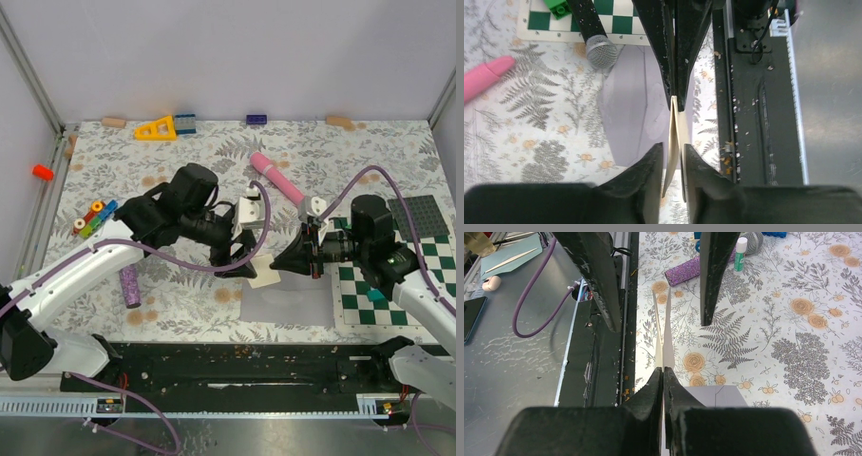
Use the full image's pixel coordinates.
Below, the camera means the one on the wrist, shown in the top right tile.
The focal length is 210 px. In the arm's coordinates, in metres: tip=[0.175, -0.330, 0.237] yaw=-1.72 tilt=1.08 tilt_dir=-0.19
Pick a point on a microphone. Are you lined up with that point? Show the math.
Microphone: pixel (599, 49)
Spot straight below the gripper: (663, 159)
Gap right in the image ≈ -0.106 m
Gap up in the image ≈ 0.167 m
Image right, in the arm's axes = (cos(yaw), sin(yaw)) = (cos(-1.72), sin(-1.72)) = (-0.149, -0.989)
Image up, in the arm's axes = (-sin(yaw), cos(yaw)) = (0.989, -0.149)
Move = gap right × image right + gap up × image up = -0.106 × (-0.149, -0.989) + 0.167 × (0.989, -0.149) = (0.181, 0.080) m
New position = tip + move = (0.175, -0.330) + (0.181, 0.080) = (0.356, -0.250) m
Length of the move = √(0.181² + 0.080²) = 0.198 m
Lined up (within 0.02 m)? 0.198 ≥ 0.02, so no
